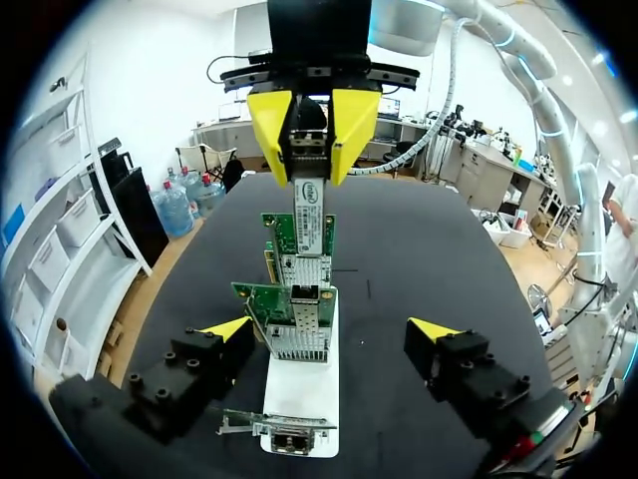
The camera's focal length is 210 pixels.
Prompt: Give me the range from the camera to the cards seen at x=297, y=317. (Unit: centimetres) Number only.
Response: 12.4

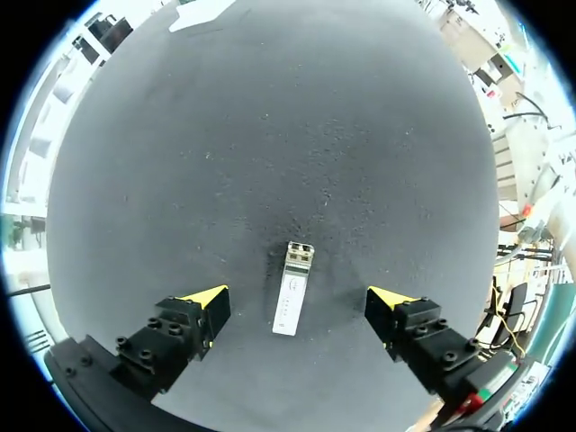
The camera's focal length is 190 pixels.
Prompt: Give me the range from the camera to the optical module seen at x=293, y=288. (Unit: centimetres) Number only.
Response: 9.8

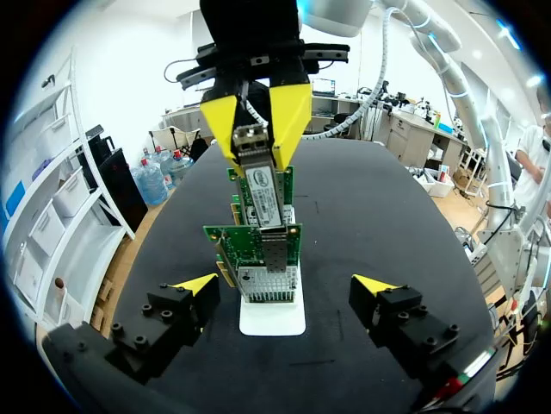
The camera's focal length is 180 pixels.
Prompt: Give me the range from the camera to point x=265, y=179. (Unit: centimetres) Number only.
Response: 8.8

